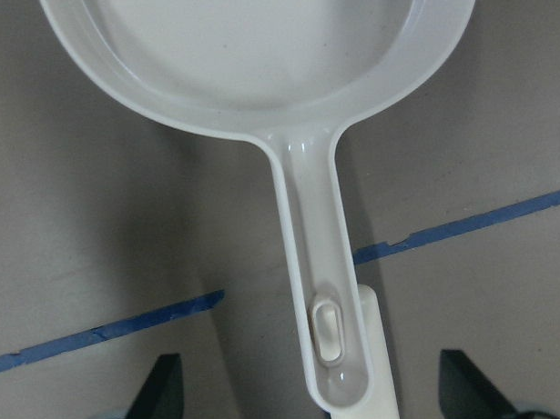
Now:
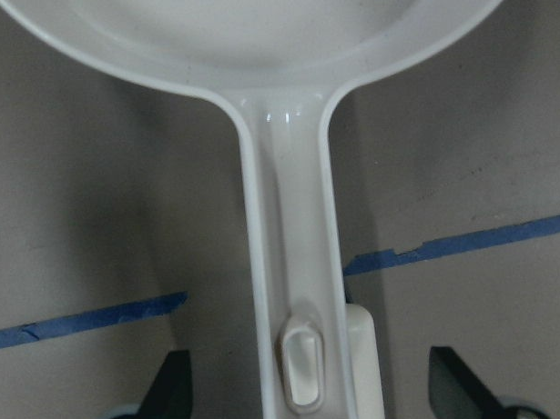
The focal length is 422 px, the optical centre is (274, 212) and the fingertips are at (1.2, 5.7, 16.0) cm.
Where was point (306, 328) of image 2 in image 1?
[329, 301]
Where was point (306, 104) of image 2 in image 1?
[317, 137]
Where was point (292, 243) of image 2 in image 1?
[316, 240]
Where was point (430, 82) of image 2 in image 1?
[404, 108]
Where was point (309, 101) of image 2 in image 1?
[318, 134]
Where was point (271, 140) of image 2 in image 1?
[292, 165]
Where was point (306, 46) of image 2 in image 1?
[306, 88]
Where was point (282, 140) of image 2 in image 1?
[300, 164]
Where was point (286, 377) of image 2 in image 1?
[316, 340]
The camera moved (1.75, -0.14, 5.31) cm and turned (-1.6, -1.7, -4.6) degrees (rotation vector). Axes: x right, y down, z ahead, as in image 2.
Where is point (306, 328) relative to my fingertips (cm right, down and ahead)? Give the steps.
In image 1: (329, 301)
Lens distortion: small
Without the rotation = (329, 301) rotated by (1.6, 1.7, 4.6) degrees = (335, 294)
Parallax in y = 294 - 328 = -34 px
Pixels from centre = 294 - 212 = 82 px
Depth = (focal length × move down - pixels from centre × move ahead) / parallax = (422 × (-0.14) - 82 × 5.31) / (-34) = (-59.08 - 435.42) / (-34) = -494.5 / (-34) = 14.5 cm
Right of the camera = (x - centre x) × depth / focal length = (306 - 274) × 14.5 / 422 = 1.1 cm
Down from the camera = (y - centre y) × depth / focal length = (328 - 212) × 14.5 / 422 = 4.0 cm
From the fingertips = (right, down, depth) - fingertips = (1.1, 4.0, 14.5) - (1.2, 5.7, 16.0) = (-0.1, -1.7, -1.5) cm
Between the fingers? no
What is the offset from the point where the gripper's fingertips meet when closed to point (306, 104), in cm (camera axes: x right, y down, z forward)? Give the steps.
In image 1: (317, 137)
Lens distortion: small
Without the rotation = (317, 137) rotated by (1.6, 1.7, 4.6) degrees = (336, 129)
Parallax in x = 336 - 306 = 30 px
Pixels from centre = 336 - 274 = 62 px
Depth = (focal length × move right - pixels from centre × move ahead) / parallax = (422 × 1.75 - 62 × 5.31) / 30 = (738.5 - 329.22) / 30 = 409.28 / 30 = 13.6 cm
Right of the camera = (x - centre x) × depth / focal length = (306 - 274) × 13.6 / 422 = 1.0 cm
Down from the camera = (y - centre y) × depth / focal length = (104 - 212) × 13.6 / 422 = -3.5 cm
From the fingertips = (right, down, depth) - fingertips = (1.0, -3.5, 13.6) - (1.2, 5.7, 16.0) = (-0.2, -9.2, -2.4) cm
Between the fingers? no
